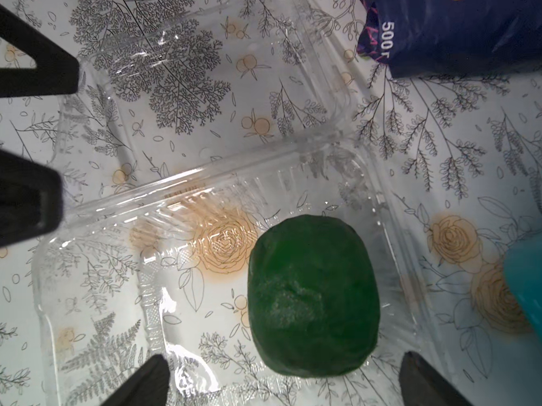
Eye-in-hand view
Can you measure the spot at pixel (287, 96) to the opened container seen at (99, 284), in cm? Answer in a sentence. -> The distance separating the spot at pixel (287, 96) and the opened container seen at (99, 284) is roughly 17.6 centimetres.
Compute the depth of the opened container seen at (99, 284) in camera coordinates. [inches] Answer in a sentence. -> The estimated depth of the opened container seen at (99, 284) from the camera is 7.3 inches.
